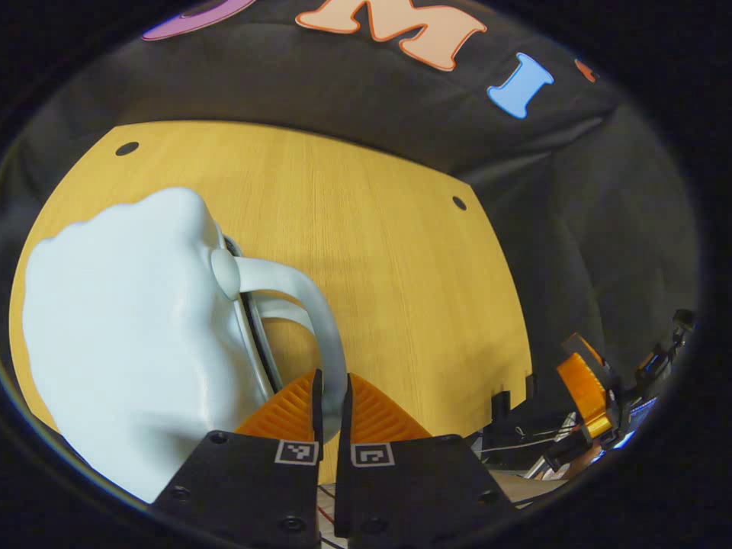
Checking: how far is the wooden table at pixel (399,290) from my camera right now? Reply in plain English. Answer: Depth: 376 mm.
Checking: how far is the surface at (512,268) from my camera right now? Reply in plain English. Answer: Depth: 653 mm.
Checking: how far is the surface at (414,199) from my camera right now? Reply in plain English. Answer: Depth: 512 mm.
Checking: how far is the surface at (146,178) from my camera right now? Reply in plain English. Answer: Depth: 240 mm.
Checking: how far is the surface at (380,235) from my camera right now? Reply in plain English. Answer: Depth: 407 mm.
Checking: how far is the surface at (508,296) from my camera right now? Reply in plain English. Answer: Depth: 553 mm.
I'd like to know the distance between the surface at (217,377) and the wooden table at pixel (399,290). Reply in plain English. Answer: Straight line: 304 mm.
